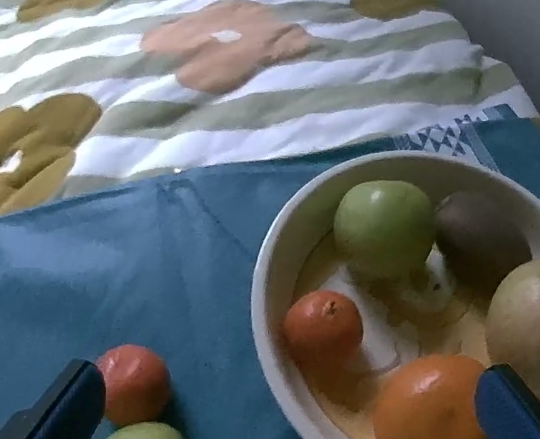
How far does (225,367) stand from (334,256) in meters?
0.084

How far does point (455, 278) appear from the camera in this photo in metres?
0.235

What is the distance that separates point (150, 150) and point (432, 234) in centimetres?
43.8

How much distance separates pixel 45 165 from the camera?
0.543 metres

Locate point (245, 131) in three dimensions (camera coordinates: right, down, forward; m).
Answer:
(-0.035, -0.122, 0.601)

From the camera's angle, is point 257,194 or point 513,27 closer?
point 257,194

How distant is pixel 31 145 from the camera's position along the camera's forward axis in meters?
0.564

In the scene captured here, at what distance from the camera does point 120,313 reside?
22.5cm

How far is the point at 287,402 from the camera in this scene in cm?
16.7

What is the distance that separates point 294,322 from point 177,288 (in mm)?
76

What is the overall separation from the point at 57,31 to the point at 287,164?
0.710 meters

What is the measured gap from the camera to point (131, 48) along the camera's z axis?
68.9 centimetres

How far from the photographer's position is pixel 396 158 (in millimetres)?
251

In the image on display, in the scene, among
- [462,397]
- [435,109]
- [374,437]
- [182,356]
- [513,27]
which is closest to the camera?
[462,397]

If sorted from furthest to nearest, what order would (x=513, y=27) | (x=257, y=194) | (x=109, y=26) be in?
(x=513, y=27)
(x=109, y=26)
(x=257, y=194)

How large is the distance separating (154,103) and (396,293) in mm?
496

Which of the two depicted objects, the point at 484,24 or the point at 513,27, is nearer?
the point at 513,27

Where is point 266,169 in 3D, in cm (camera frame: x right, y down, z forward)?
(-0.2, -3.3, 29.0)

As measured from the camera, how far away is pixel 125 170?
1.754 feet

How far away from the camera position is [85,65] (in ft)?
2.156

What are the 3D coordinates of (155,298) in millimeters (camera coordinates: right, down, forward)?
(-63, 42, 231)

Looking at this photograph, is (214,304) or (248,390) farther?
(214,304)

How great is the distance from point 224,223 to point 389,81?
1.646ft
